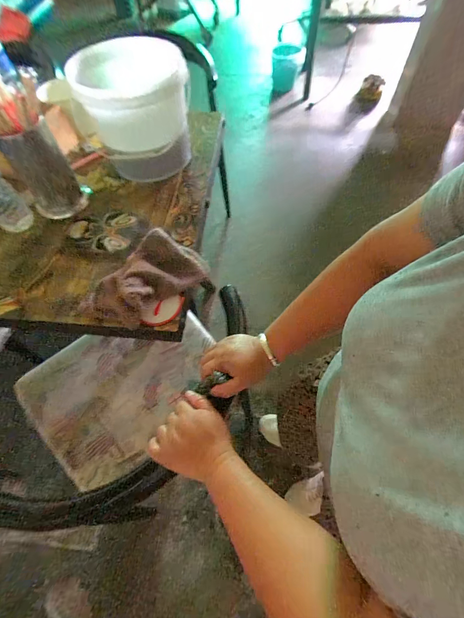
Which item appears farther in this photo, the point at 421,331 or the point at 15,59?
the point at 15,59

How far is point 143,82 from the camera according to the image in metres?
0.731

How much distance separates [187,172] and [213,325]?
81.0 centimetres

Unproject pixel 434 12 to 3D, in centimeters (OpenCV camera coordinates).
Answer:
(127.5, -186.6, 191.6)

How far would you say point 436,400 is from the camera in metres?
0.169

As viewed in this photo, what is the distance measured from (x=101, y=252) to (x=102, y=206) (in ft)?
0.451

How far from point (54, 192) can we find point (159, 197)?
0.234 m

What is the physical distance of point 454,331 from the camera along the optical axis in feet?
0.561

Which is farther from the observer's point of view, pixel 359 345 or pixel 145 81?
pixel 145 81

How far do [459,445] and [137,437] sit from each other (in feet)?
2.240

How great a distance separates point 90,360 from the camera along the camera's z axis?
80.2cm

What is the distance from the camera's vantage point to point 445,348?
0.565 feet

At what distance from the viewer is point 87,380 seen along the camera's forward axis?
30.54 inches

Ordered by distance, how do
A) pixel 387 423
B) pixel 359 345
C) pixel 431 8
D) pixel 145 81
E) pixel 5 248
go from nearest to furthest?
pixel 387 423, pixel 359 345, pixel 5 248, pixel 145 81, pixel 431 8

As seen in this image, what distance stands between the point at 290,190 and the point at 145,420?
5.249 ft

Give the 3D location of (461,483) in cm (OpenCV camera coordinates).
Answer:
(11.2, 8.5, 14.3)

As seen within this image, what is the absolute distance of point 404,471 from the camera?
16.4 cm

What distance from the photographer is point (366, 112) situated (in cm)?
231.6

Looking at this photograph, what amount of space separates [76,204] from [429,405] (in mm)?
765

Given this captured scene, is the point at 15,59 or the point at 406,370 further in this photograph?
the point at 15,59

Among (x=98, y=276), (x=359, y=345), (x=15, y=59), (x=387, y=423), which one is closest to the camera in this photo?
(x=387, y=423)

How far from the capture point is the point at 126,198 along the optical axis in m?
0.696

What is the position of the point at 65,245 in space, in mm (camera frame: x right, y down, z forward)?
(-350, -132, 637)
